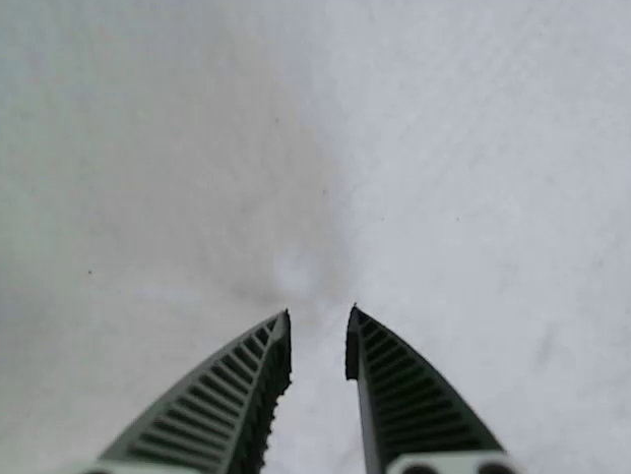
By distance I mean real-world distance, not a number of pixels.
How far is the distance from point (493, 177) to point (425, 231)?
28mm

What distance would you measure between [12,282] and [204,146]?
0.07 meters

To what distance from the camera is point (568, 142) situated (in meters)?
0.15

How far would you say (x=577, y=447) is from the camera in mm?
165

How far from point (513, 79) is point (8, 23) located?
0.478 feet

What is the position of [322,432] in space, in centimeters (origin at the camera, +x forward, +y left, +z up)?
(15.2, -0.2, -6.5)

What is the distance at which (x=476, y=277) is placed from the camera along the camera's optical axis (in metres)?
0.15

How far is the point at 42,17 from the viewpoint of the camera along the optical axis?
0.406 feet

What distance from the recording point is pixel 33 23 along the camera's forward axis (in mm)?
124

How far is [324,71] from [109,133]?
6.3cm

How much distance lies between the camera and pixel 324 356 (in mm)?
148

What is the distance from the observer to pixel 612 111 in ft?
0.49

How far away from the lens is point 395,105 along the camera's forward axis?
139mm

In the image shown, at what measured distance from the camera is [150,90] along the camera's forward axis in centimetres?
12.9

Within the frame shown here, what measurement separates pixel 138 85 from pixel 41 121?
2.8cm

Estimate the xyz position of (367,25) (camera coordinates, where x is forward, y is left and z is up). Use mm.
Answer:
(135, -15, 62)

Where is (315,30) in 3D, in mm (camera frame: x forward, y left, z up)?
(133, 0, 60)

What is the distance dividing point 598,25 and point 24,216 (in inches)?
7.16
